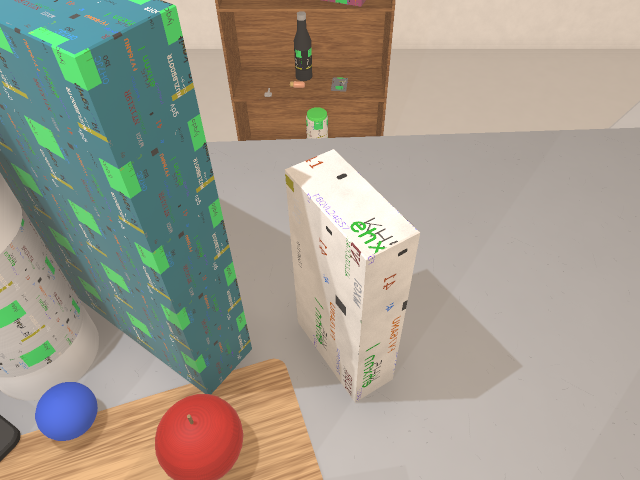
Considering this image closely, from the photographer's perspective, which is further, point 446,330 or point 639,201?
point 639,201

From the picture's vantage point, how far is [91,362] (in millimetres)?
449

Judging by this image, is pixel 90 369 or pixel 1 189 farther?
pixel 90 369

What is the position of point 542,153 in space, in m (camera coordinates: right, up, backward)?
(0.266, 0.103, -0.626)

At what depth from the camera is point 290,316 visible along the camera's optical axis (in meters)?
0.48

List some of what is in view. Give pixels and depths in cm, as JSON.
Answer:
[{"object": "box", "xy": [349, 269], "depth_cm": 31.3}]

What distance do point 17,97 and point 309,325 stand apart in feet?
0.89

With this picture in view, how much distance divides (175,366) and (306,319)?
11.4 cm

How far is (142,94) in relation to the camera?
0.24 m

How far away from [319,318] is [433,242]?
0.593 feet

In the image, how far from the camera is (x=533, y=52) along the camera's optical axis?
2.60m

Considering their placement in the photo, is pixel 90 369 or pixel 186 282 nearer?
pixel 186 282

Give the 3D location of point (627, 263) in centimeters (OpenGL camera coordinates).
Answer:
(30.1, -2.3, -51.3)

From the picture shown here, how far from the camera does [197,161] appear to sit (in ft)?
0.95

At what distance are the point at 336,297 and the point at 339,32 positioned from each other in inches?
65.43

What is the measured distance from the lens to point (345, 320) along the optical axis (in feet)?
1.18

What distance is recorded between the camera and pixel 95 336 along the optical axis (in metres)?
0.46

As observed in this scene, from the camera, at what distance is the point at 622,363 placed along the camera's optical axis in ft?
1.45
